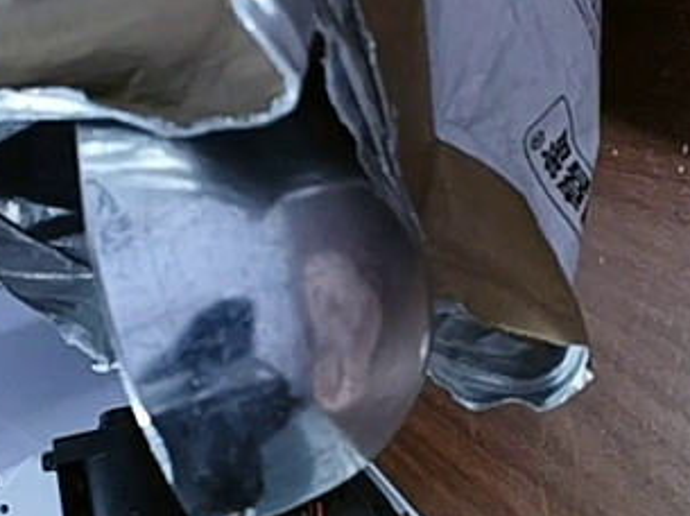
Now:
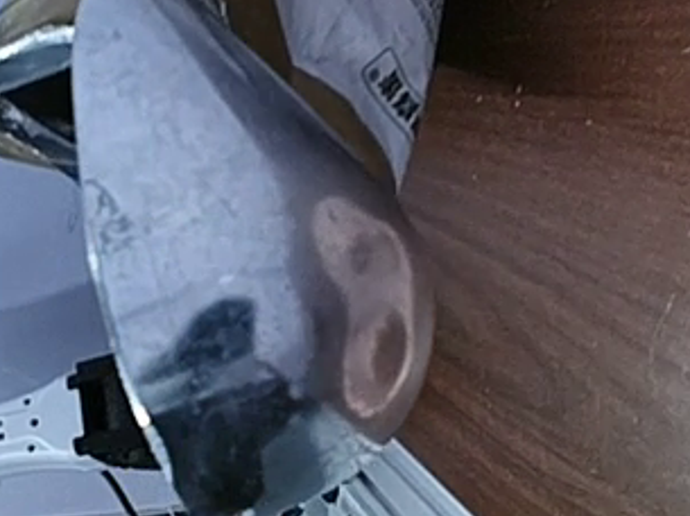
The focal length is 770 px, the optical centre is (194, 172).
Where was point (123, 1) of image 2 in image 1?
moved
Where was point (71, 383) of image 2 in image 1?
[47, 463]
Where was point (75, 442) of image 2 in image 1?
out of view
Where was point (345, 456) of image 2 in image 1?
on the gripper
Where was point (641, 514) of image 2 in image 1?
out of view
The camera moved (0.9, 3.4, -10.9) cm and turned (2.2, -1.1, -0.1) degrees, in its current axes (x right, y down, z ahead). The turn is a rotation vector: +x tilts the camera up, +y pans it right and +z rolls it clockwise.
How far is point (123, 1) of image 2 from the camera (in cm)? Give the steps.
In image 1: it moved, so can't triangulate
Depth ≈ 10.3 cm
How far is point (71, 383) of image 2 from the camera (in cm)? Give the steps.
In image 1: (47, 463)
Lens distortion: too large to triangulate
Depth ≈ 50.5 cm
